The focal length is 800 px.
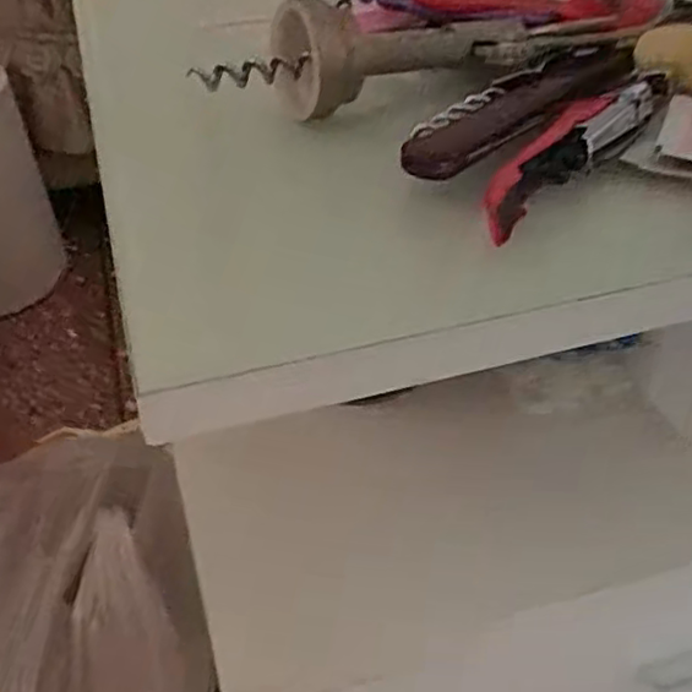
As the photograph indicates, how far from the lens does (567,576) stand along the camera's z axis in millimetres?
367

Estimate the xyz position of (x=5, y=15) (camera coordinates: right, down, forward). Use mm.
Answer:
(-370, -359, 859)

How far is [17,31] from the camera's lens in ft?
2.874

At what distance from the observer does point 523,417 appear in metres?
0.364

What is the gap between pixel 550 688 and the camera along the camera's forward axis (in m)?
0.368

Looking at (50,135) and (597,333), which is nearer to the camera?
(597,333)

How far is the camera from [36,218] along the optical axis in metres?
1.096

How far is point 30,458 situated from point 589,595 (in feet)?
0.853

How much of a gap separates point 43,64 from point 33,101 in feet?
0.178

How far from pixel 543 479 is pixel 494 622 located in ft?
0.229

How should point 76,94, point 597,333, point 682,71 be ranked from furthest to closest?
1. point 76,94
2. point 597,333
3. point 682,71

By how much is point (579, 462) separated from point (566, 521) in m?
0.028

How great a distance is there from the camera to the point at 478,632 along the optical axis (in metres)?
0.371

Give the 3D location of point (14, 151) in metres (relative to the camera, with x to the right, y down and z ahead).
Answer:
(-0.421, -0.247, 1.006)

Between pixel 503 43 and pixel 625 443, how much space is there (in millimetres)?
179

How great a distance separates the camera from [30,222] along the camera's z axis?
1.098 meters

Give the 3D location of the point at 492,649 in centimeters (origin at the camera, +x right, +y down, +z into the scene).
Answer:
(6.7, 13.9, 37.1)

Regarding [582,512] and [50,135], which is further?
[50,135]

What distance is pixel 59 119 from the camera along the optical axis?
960 mm

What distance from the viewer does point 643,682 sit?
36.0 centimetres

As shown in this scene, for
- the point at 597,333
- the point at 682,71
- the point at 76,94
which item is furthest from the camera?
the point at 76,94

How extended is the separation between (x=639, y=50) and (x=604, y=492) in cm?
18.6

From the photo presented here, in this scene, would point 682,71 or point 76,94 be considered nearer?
point 682,71
